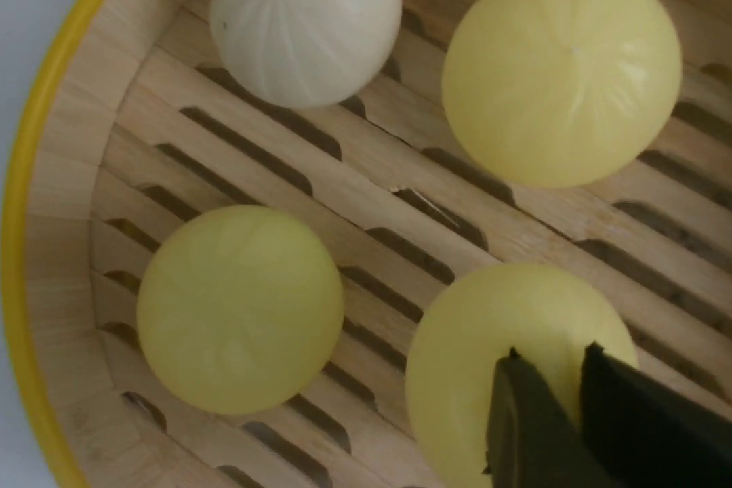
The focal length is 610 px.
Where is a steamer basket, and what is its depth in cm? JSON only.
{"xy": [11, 224], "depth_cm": 16.3}
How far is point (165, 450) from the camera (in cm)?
18.8
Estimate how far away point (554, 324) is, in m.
0.12
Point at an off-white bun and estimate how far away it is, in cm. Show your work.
Location: (306, 47)
Opposite edges: (218, 54), (389, 54)
Apparent size = 389 - 218 = 171 px
True size ≈ 4.6 cm
Distance from the camera = focal length · true size / apparent size = 610 · 4.6 / 171 = 16.4 cm
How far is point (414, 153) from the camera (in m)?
0.18
